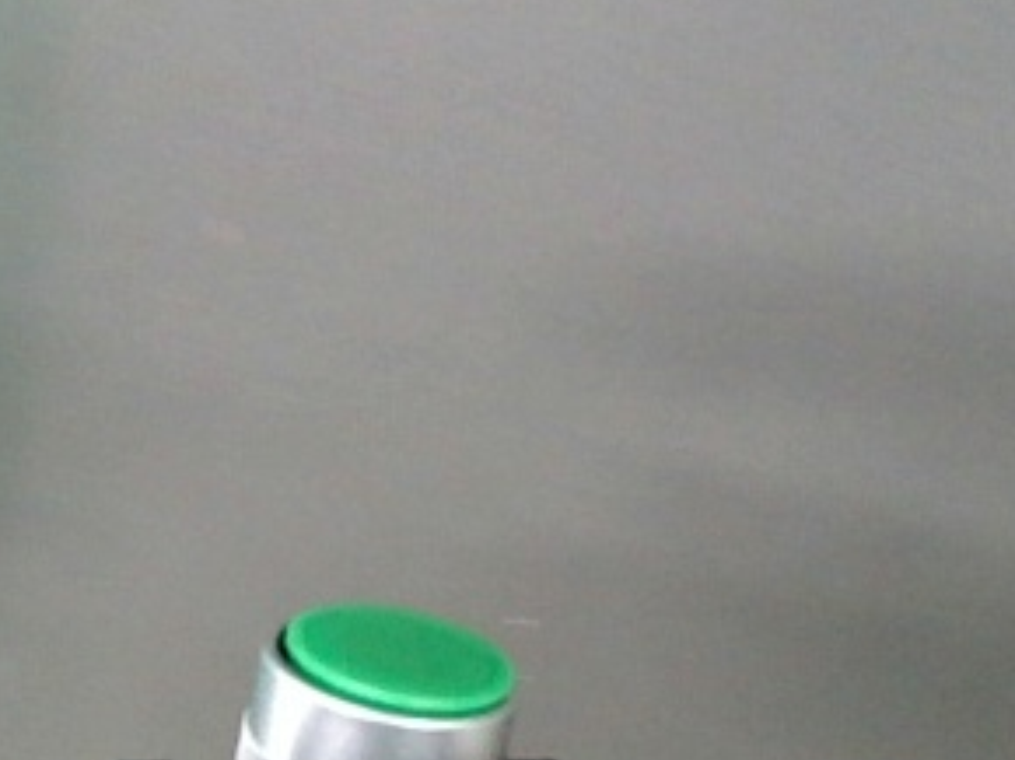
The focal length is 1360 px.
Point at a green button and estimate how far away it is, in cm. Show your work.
Location: (379, 656)
Opposite edges: (286, 643), (511, 680)
Apparent span = sqrt((511 - 286)^2 + (680 - 643)^2) = 228 px
Physical span ≈ 2.4 cm
Distance = focal length * physical span / apparent span = 1360 * 2.4 / 228 = 14.3 cm
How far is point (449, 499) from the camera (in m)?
0.37
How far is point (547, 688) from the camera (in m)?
0.38
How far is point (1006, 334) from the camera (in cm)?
32.3
